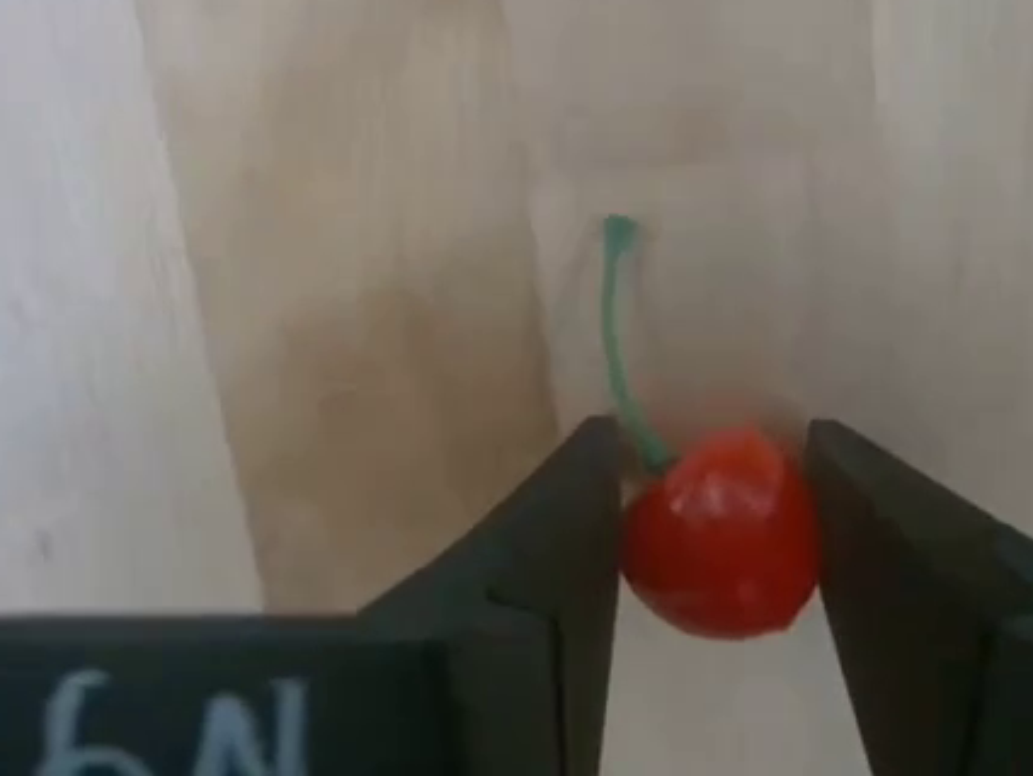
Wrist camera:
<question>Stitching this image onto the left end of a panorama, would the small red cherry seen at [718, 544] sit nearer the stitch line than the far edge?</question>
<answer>yes</answer>
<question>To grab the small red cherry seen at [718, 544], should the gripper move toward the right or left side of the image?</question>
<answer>right</answer>
